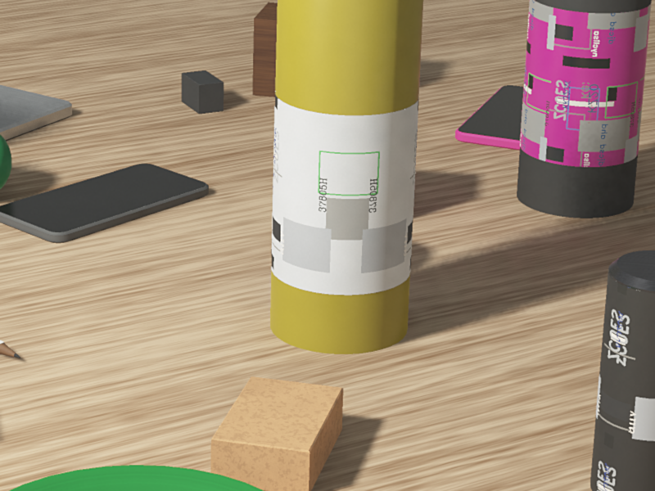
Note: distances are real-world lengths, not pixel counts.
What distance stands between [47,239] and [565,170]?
378 mm

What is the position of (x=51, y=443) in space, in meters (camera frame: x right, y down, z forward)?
(-0.155, 0.111, 1.178)

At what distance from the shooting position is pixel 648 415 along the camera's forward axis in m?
1.095

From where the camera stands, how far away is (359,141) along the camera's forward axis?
125.5 centimetres

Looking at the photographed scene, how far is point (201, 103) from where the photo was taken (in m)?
1.751

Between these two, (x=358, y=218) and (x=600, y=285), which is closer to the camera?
(x=358, y=218)

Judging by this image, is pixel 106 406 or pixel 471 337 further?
pixel 471 337

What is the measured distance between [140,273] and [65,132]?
1.025ft

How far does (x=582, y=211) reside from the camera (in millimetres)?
1545

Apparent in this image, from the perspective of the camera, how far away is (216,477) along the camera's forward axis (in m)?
1.097

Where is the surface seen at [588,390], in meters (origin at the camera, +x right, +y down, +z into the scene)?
(0.157, 0.087, 1.266)

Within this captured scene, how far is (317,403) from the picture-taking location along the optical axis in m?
1.174

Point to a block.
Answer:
(202, 92)

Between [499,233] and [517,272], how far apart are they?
0.076 m

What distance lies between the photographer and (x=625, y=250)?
58.63 inches

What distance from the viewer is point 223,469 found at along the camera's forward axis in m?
1.133

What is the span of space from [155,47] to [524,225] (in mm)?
534

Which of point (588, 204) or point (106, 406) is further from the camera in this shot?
point (588, 204)

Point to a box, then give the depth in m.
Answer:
(278, 434), 1.136 m
